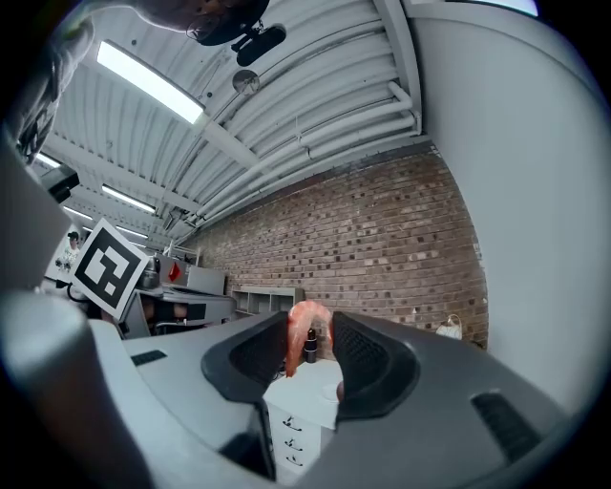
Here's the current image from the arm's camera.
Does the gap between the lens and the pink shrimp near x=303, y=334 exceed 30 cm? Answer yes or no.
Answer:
No
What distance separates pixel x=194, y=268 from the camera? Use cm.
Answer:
143.0 cm.
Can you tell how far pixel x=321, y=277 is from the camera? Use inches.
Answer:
That's 45.9 in.
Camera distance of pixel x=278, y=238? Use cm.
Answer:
The camera is 152.8 cm from pixel x=278, y=238.
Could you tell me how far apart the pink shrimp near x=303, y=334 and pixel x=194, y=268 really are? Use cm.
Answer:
190.8 cm or so.
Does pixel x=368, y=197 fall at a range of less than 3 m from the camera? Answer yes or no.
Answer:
Yes
